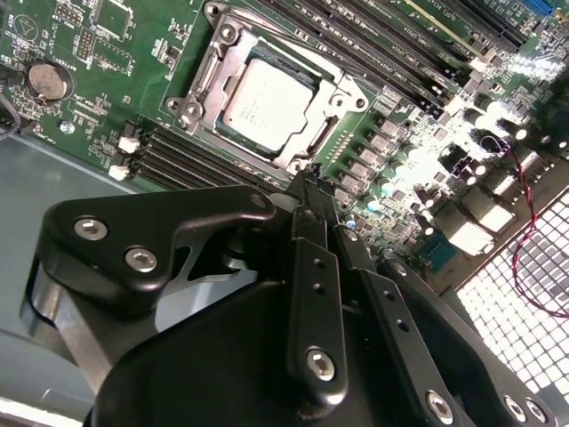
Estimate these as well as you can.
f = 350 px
The spot at pixel (332,24) and the spot at pixel (424,271): how much farther off is the second one? Report lengths in inches. Round it.
=> 3 inches
Is it the spot at pixel (388,156) or the spot at pixel (196,349) that's closer to the camera?
=> the spot at pixel (196,349)
Estimate the distance from the camera to the spot at pixel (257,300). Report lengths in inches. Round it.
=> 3 inches
